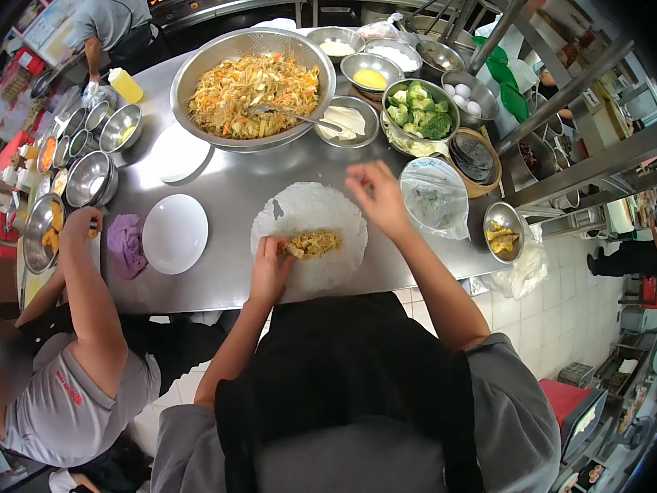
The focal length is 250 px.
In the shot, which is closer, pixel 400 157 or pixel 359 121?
pixel 359 121

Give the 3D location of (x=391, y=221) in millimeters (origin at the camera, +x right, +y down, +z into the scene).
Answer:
(98, -39, 386)

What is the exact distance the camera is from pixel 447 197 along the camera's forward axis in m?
0.51

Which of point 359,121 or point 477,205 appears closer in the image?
point 359,121

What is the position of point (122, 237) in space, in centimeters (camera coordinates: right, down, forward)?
(-52.2, -2.9, 48.7)

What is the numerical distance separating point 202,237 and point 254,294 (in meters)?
0.19

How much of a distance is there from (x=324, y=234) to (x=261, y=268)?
150 mm

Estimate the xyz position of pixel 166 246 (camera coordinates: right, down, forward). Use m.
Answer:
(-0.370, -0.004, 0.497)

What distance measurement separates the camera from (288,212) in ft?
1.78

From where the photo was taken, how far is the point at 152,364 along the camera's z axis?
20.92 inches

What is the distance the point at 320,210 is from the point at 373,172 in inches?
7.38

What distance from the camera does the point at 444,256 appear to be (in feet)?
1.81

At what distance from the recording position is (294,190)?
0.55 meters

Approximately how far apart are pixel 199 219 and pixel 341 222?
31.6 centimetres

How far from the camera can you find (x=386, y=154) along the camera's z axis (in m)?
0.63

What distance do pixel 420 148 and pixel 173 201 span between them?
575 millimetres

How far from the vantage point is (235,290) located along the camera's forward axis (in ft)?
1.78

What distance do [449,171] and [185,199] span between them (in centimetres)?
60.8

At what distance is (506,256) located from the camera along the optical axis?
1.817 feet

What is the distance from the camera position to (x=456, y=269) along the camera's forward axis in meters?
0.56
